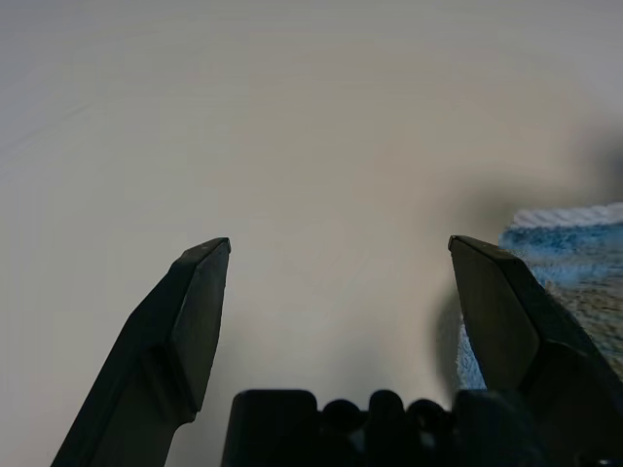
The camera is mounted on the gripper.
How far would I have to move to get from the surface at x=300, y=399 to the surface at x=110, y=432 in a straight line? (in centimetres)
3.2
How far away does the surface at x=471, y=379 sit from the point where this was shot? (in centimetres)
20.3
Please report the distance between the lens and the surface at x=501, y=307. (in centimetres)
9.4
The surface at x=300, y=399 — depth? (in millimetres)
62
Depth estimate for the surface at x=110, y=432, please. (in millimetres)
63
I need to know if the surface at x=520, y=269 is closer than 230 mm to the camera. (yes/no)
yes
